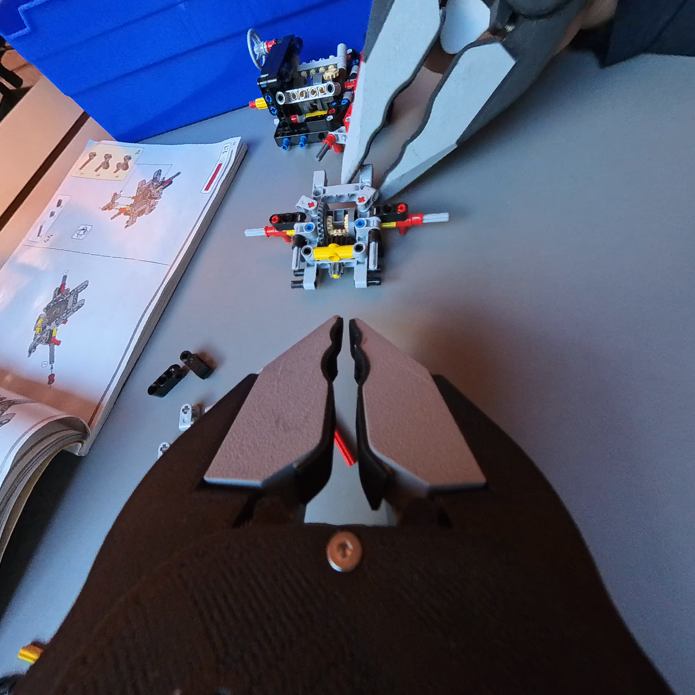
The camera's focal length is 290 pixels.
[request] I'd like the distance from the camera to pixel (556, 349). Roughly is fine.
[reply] 15 centimeters
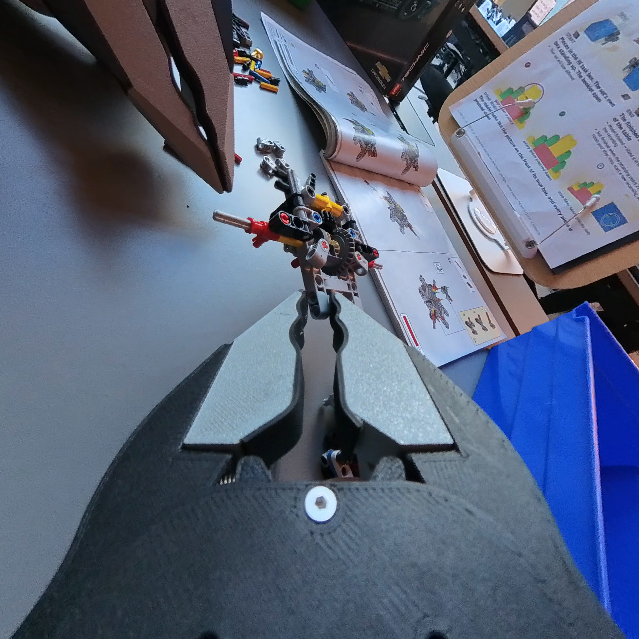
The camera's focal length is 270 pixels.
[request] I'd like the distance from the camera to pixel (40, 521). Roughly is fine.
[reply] 10 centimeters
